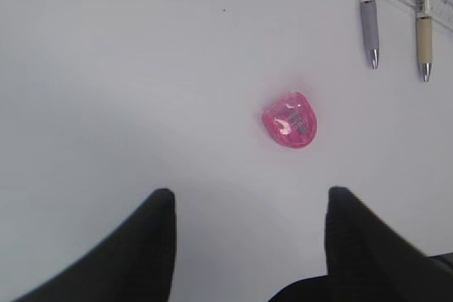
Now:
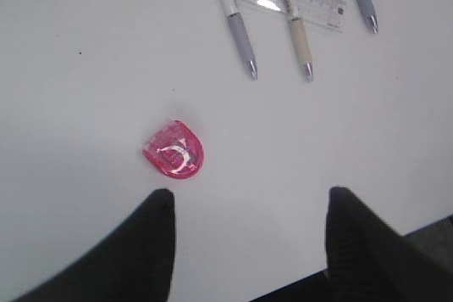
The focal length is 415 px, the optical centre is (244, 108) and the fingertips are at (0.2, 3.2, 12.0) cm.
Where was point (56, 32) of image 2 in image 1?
out of view
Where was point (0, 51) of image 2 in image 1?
out of view
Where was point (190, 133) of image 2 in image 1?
[307, 106]
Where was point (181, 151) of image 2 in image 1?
[297, 122]
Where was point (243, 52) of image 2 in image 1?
[369, 39]
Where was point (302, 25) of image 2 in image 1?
[431, 24]
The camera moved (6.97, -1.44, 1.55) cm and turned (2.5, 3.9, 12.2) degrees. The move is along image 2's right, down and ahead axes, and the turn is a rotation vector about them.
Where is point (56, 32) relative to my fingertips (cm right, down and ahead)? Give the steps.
Match in image 1: out of view, so can't triangulate
Depth ≈ 30.0 cm
Right of the camera = (x − centre x) × depth ÷ focal length = (56 − 244) × 30.0 ÷ 415 = -13.6 cm
Down from the camera = (y − centre y) × depth ÷ focal length = (32 − 108) × 30.0 ÷ 415 = -5.5 cm
Offset = (right, down, depth) − fingertips = (-13.6, -5.5, 30.0) − (0.2, 3.2, 12.0) = (-13.8, -8.7, 18.0) cm
Between the fingers? no
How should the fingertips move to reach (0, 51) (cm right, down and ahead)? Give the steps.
Match in image 1: out of view, so can't triangulate
Depth ≈ 28.8 cm
Right of the camera ≈ -16.7 cm
Down from the camera ≈ -3.9 cm
Offset = (right, down, depth) − fingertips = (-16.7, -3.9, 28.8) − (0.2, 3.2, 12.0) = (-16.9, -7.1, 16.8) cm
Between the fingers? no
